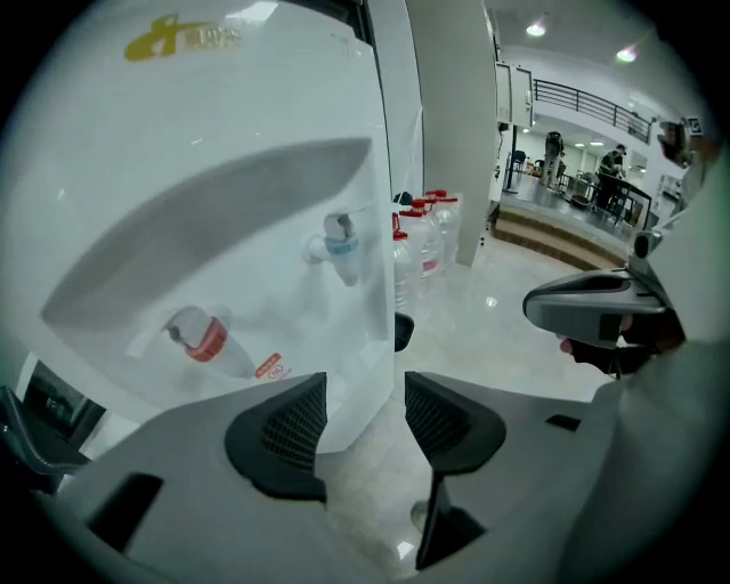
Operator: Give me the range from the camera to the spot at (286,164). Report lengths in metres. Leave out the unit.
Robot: 0.090
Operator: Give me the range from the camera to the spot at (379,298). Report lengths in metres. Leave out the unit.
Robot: 0.260
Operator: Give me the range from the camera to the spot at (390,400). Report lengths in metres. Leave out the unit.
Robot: 0.579
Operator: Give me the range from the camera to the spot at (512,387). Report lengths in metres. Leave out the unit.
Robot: 0.520
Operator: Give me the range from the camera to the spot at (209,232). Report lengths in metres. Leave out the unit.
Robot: 0.083
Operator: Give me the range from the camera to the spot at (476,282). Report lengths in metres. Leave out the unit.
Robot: 0.991
